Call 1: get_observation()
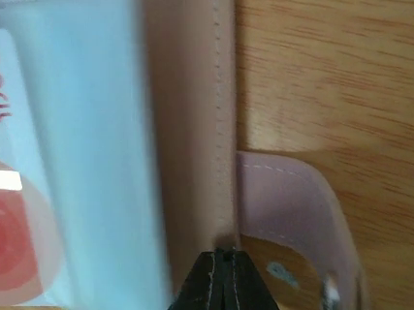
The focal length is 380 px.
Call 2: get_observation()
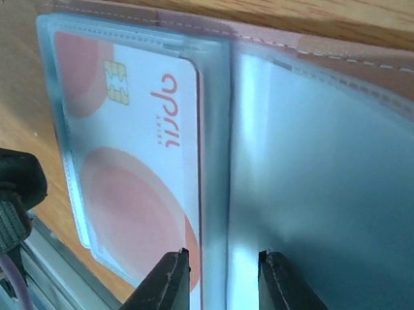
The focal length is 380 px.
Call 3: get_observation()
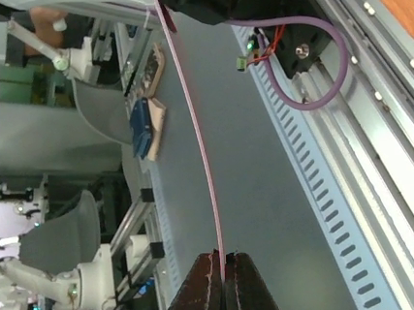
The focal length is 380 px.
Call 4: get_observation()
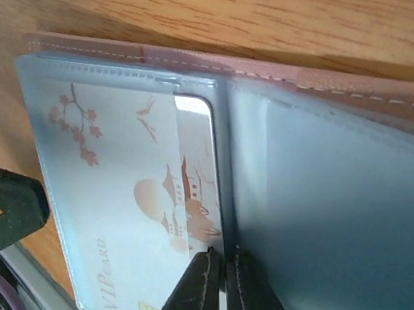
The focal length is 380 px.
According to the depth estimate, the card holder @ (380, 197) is 6.3 cm from the camera.
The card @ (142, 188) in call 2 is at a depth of 11.1 cm.
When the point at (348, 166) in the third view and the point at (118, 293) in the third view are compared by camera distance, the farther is the point at (118, 293) in the third view.
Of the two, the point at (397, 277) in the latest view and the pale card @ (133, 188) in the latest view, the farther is the pale card @ (133, 188) in the latest view.
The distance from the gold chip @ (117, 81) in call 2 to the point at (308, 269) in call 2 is 6.6 cm.
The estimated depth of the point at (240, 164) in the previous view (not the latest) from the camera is 48.6 cm.
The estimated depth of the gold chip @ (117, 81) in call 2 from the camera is 9.9 cm.
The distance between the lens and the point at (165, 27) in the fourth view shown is 8.6 cm.
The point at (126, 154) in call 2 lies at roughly 10.9 cm from the camera.
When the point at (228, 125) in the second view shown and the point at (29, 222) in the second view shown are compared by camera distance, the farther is the point at (29, 222) in the second view shown.
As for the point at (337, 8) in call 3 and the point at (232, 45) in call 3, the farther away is the point at (232, 45) in call 3.
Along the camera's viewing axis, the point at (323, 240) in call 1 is 8.5 cm out.
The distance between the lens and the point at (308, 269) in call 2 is 9.0 cm.
